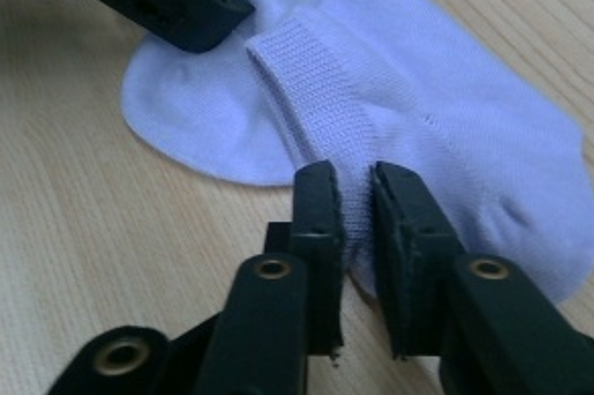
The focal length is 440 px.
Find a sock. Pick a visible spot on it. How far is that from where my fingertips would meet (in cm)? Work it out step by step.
Where the fingertips would meet: pixel (349, 196), depth ≈ 11.2 cm
Sock: pixel (348, 80), depth ≈ 9.8 cm
Ahead = object depth − fingertip depth = 9.8 − 11.2 = -1.4 cm
Right of the fingertips ≈ -0.1 cm
Down from the fingertips ≈ -2.6 cm
Distance = √(ahead² + right² + down²) = √((-1.4)² + (-0.1)² + (-2.6)²) = 3.0 cm
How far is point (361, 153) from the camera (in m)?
0.10
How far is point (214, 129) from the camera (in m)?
0.11
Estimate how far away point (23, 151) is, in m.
0.13
